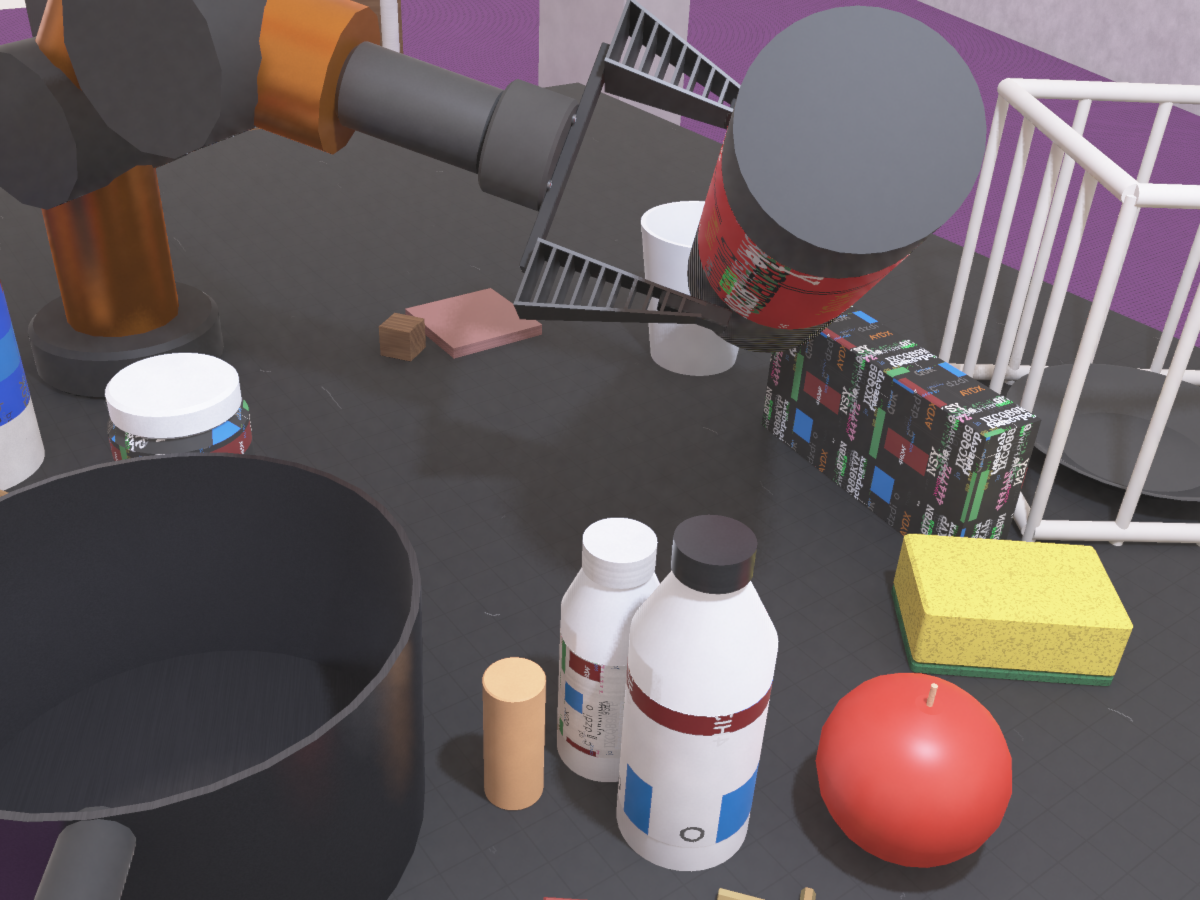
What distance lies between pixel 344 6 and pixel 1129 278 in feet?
7.997

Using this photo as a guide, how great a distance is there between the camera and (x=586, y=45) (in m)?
2.812

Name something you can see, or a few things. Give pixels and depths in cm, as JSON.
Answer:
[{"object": "cylinder", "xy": [513, 732], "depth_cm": 46.2}, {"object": "box", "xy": [901, 429], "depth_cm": 64.6}]

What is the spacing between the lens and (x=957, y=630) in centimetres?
55.3

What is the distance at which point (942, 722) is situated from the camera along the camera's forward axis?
1.458 feet

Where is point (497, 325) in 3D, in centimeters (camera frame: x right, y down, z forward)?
(-7.7, -9.3, 85.6)

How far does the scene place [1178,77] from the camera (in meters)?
3.813

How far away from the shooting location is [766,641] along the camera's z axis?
0.421 m

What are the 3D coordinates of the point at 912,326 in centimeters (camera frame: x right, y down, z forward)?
(24.7, -9.8, 90.4)

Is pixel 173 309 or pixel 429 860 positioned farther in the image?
pixel 173 309

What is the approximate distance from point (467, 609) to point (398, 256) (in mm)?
466

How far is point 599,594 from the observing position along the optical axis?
45.8 cm

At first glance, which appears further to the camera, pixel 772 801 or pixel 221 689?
pixel 221 689

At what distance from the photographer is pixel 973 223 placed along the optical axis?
0.762 m

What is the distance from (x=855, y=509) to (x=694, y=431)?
12.3cm

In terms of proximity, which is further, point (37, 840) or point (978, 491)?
point (978, 491)

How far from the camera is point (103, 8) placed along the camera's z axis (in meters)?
0.518

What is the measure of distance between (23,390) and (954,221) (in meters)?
2.545
